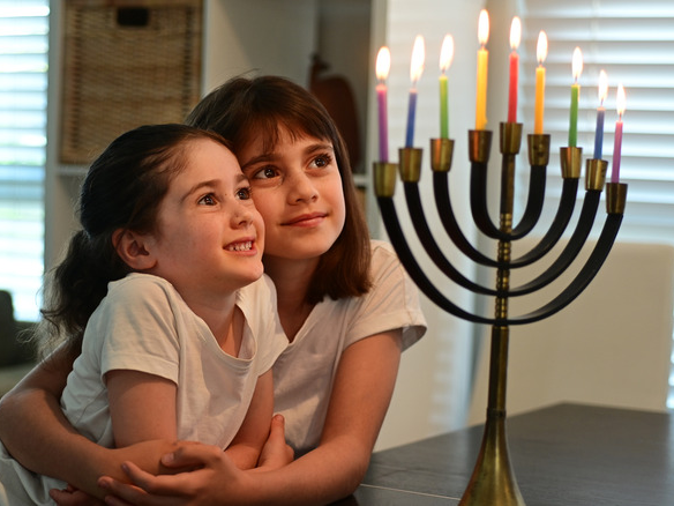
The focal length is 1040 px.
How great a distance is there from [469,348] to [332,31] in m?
0.91

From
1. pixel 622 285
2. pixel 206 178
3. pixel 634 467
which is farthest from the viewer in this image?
pixel 622 285

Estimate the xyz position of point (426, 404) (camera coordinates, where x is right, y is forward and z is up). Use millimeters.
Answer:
(207, 2399, -351)

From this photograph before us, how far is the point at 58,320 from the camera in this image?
1143 mm

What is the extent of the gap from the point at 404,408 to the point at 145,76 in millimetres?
986

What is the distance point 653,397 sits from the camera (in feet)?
7.06

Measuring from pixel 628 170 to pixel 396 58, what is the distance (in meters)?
0.69

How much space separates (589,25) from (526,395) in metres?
0.93

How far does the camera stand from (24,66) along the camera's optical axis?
9.70 feet

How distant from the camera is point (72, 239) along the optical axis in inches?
44.6

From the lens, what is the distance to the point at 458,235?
836 millimetres

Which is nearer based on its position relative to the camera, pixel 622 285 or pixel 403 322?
pixel 403 322

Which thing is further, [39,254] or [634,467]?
[39,254]

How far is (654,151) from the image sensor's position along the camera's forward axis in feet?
8.15

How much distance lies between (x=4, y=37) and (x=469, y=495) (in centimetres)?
251

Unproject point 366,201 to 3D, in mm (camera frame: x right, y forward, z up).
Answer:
(65, 2297, 114)

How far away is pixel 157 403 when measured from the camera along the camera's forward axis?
0.94 m

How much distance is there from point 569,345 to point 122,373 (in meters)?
1.49

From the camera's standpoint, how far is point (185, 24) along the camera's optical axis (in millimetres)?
2419

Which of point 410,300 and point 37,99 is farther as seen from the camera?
point 37,99

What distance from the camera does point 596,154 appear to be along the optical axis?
2.81ft

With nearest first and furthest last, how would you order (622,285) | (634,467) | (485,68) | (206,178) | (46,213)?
(485,68)
(206,178)
(634,467)
(622,285)
(46,213)

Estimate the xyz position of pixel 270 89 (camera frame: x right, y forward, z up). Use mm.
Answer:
(-79, 1226, 193)
